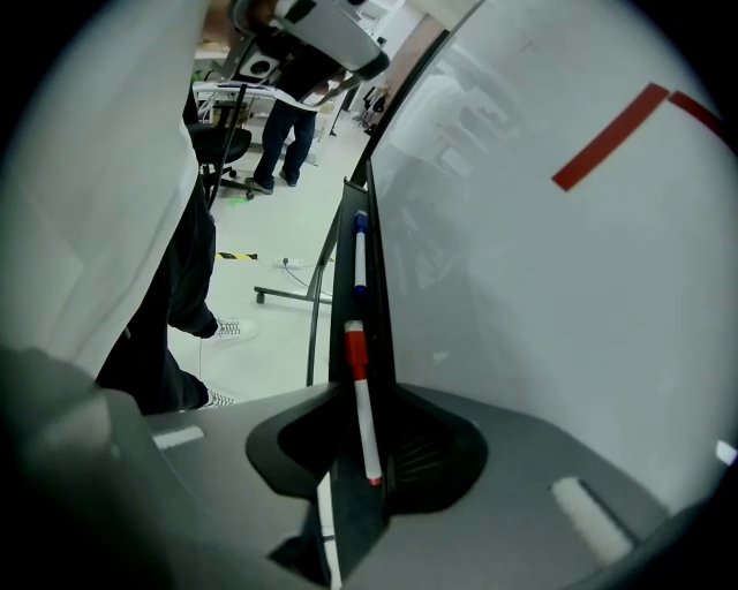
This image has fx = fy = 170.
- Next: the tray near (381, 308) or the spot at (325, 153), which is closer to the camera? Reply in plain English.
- Pretty sure it's the tray near (381, 308).
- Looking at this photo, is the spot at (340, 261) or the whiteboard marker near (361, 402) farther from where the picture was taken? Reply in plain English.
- It's the spot at (340, 261).
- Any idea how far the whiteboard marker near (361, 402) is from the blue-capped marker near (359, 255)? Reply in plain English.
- Approximately 0.128 m.
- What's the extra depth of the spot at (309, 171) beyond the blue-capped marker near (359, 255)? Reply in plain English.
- It's 1.372 m farther away.
